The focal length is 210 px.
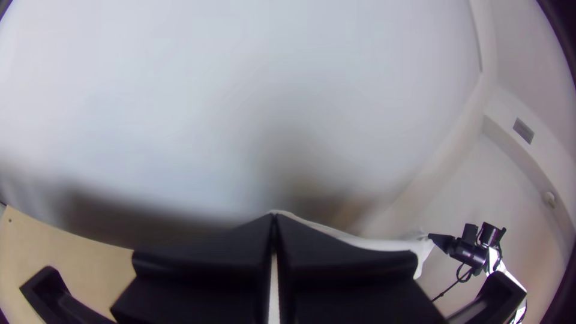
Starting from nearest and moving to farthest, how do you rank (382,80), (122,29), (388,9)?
(122,29), (388,9), (382,80)

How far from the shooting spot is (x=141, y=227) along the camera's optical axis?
511mm

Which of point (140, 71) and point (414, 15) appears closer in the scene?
point (140, 71)

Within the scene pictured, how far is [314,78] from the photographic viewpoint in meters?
0.420

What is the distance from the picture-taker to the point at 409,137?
0.691 meters

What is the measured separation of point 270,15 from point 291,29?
0.050 metres

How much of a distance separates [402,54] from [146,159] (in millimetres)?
719

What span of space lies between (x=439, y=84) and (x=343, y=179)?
55.8cm

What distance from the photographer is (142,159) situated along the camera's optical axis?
0.401 meters

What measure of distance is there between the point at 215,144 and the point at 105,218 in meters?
0.415

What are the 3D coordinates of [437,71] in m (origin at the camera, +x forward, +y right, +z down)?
(0.516, 0.595, -0.343)

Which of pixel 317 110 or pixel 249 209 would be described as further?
pixel 249 209

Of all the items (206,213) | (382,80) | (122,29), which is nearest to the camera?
(122,29)

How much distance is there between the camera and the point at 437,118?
2.285ft

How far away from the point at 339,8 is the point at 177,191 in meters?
0.571

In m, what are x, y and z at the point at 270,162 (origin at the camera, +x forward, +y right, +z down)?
(0.530, -0.008, -0.008)

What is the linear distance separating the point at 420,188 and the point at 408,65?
0.854 meters

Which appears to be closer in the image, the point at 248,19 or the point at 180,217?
the point at 248,19

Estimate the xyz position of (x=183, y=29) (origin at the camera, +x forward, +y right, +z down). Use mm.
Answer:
(278, -157, -237)

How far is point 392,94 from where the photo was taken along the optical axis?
52.0 cm

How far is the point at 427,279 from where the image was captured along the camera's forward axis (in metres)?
1.237

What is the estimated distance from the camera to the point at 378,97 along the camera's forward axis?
509mm

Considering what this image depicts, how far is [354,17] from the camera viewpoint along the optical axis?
1.128 ft
